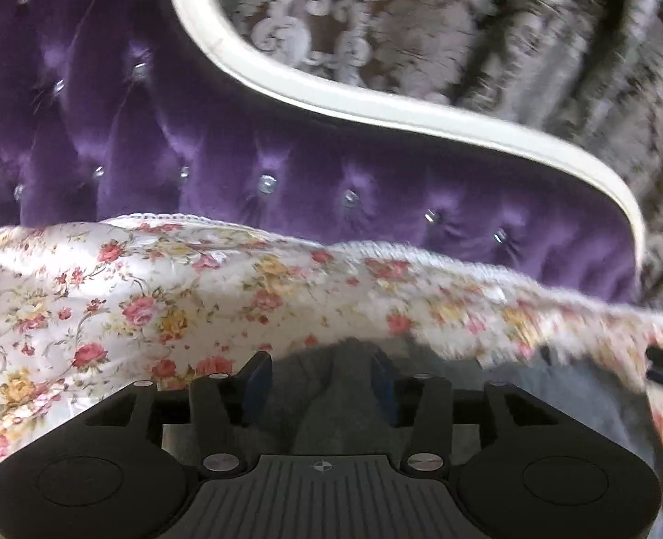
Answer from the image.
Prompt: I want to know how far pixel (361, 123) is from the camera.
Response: Its depth is about 0.34m.

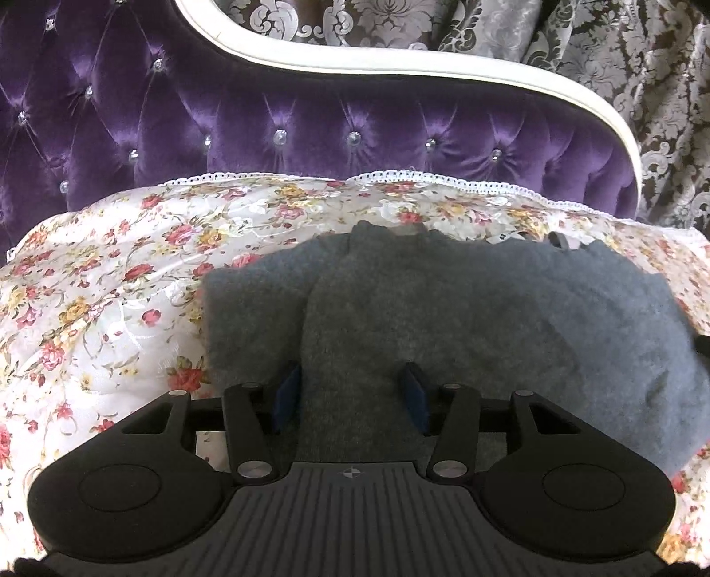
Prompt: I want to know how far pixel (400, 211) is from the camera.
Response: Its depth is about 0.29m.

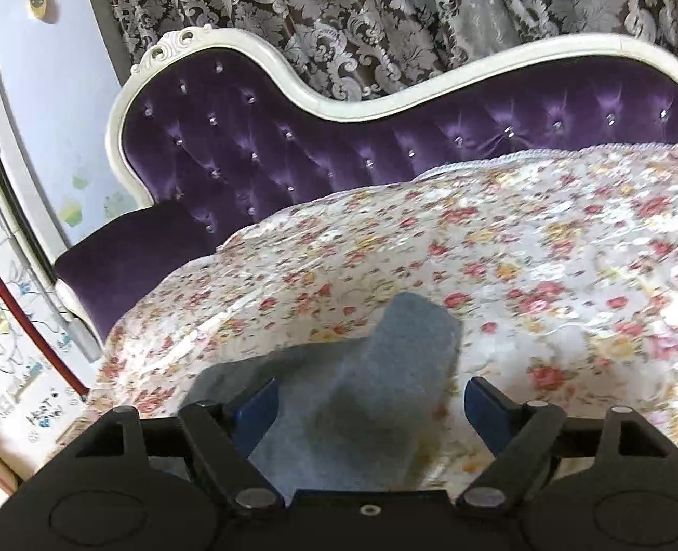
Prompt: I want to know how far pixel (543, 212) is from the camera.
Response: Its depth is about 0.38m.

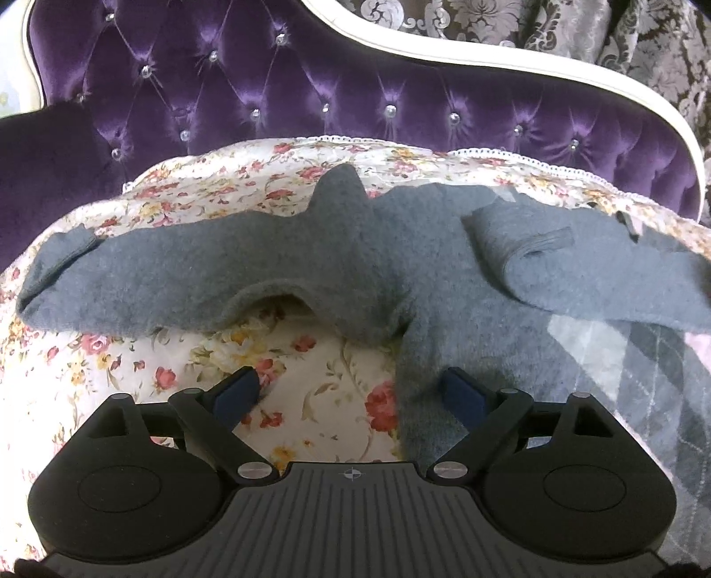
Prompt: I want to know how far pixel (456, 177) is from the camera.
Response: Its depth is about 0.31m.

